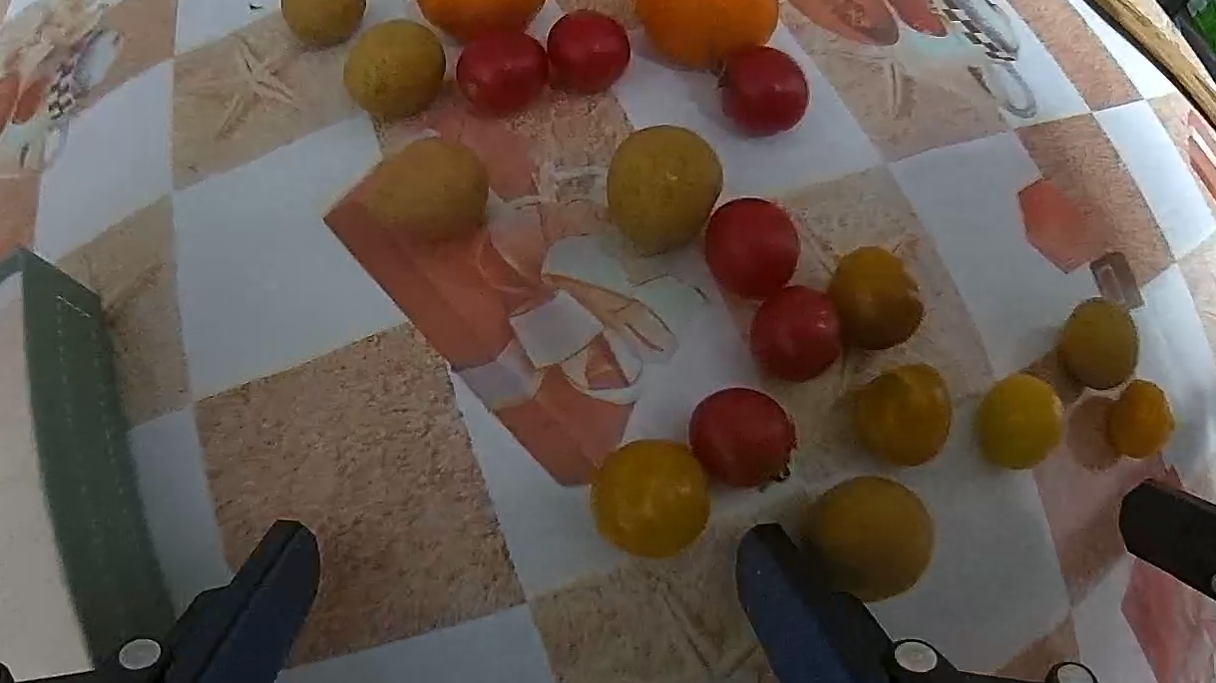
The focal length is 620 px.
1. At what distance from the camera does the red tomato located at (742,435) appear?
roughly 11.1 cm
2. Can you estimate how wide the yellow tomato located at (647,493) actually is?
roughly 2.2 cm
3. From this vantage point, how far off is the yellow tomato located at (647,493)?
roughly 10.7 cm
